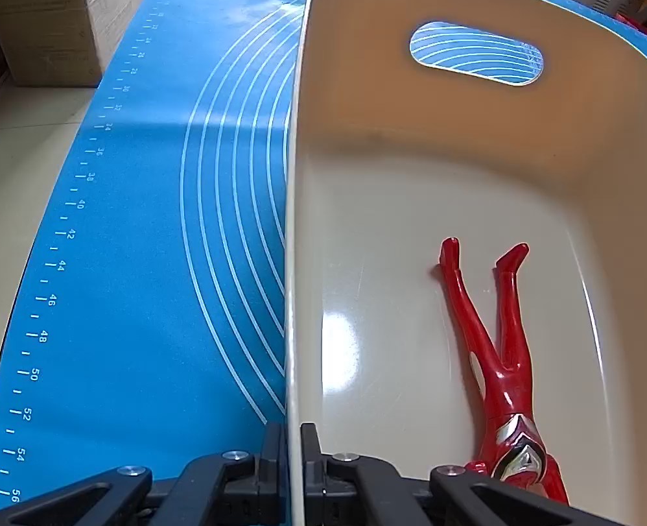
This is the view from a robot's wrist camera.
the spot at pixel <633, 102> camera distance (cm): 23
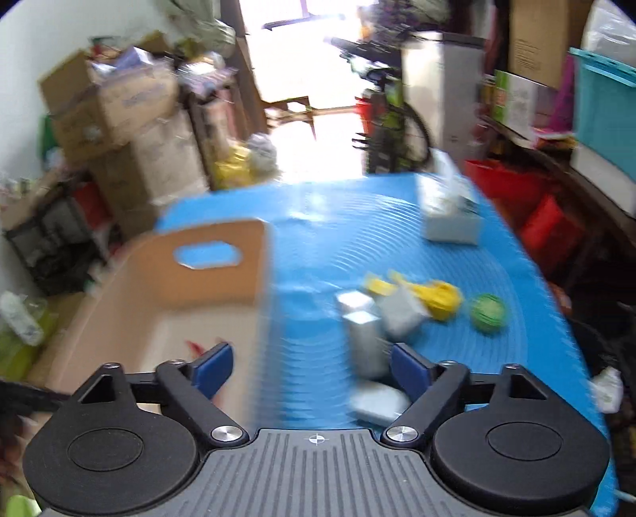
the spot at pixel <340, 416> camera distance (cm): 27
